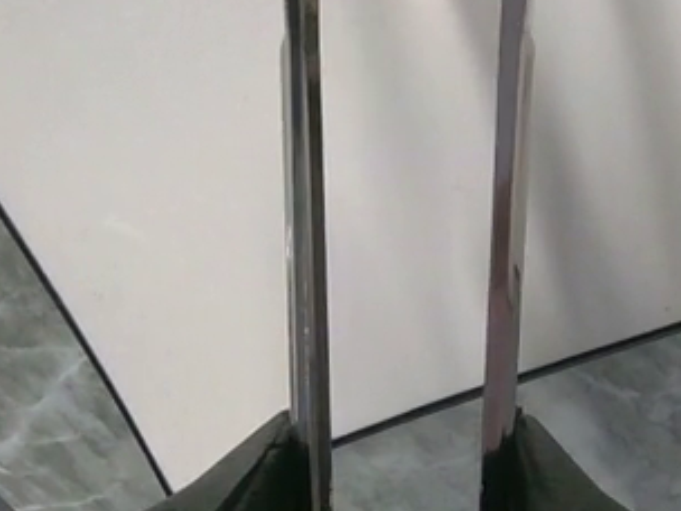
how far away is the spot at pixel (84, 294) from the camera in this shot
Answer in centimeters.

approximately 23.2 centimeters

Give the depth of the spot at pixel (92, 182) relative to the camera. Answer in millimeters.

approximately 221 millimeters

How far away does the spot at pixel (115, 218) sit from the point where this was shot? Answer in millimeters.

approximately 223 millimeters

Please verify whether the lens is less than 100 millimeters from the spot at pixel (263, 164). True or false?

false

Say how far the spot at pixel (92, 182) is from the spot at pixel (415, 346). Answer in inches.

approximately 3.5 inches

